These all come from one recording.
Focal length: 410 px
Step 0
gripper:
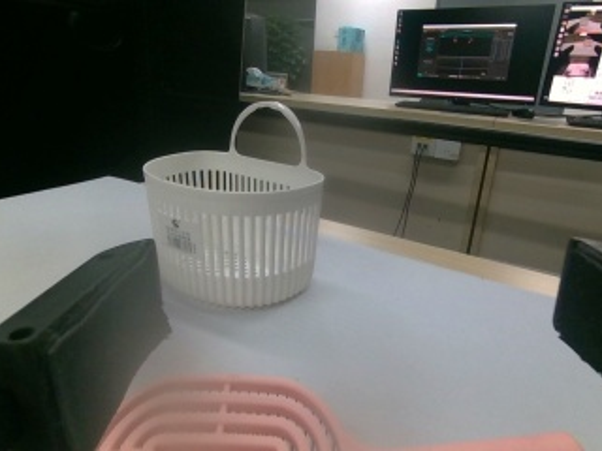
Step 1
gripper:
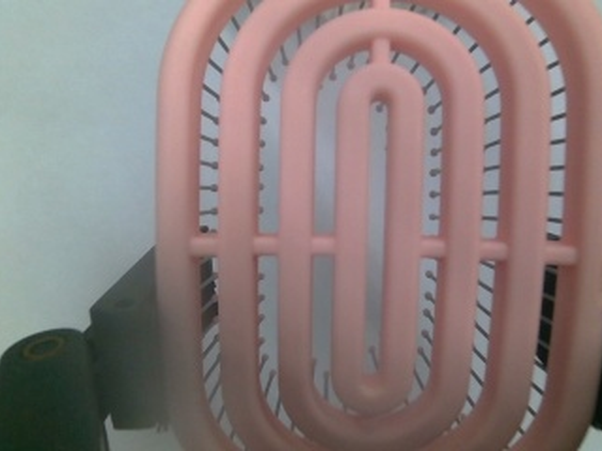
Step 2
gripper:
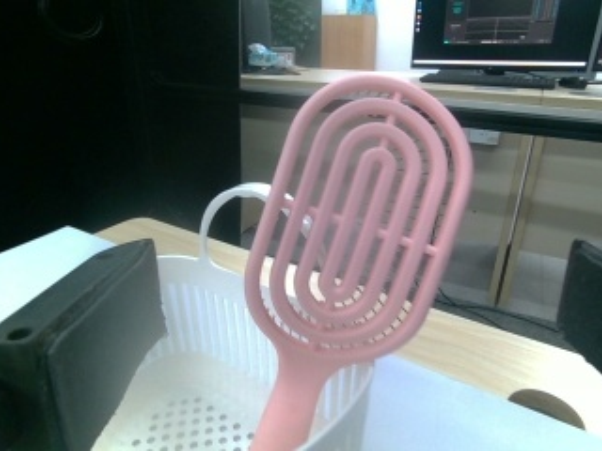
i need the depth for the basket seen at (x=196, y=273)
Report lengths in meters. 0.25 metres
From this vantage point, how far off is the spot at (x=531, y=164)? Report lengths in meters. 1.18 metres
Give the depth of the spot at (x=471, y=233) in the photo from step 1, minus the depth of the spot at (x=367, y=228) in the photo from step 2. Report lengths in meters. -0.10 metres
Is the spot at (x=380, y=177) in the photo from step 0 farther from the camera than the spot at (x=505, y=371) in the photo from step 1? yes
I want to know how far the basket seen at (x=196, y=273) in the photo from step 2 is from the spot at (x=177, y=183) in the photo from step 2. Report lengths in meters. 1.29 metres
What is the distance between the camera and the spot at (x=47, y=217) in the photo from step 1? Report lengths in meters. 0.17 metres
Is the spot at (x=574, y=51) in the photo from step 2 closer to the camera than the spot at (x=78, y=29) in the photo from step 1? no
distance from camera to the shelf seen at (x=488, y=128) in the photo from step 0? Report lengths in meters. 1.14 metres
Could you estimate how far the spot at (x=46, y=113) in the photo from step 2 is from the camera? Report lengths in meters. 1.31 metres
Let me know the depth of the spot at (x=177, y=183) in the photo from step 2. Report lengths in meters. 1.47 metres
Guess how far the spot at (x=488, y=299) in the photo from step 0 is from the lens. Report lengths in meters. 0.36 metres
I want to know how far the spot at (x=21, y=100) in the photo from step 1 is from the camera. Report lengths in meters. 0.18 metres
